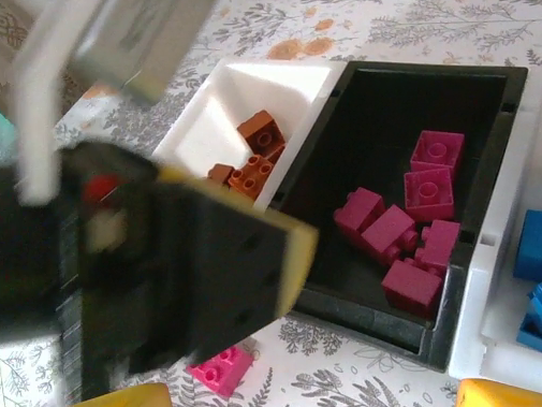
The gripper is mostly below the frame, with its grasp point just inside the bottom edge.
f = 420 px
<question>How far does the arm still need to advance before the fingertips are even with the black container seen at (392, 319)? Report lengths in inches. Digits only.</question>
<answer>4.9</answer>
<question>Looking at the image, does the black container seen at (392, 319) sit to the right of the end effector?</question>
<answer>yes</answer>
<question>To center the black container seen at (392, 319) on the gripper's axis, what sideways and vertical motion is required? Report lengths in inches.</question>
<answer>right 1.8, then down 2.6</answer>
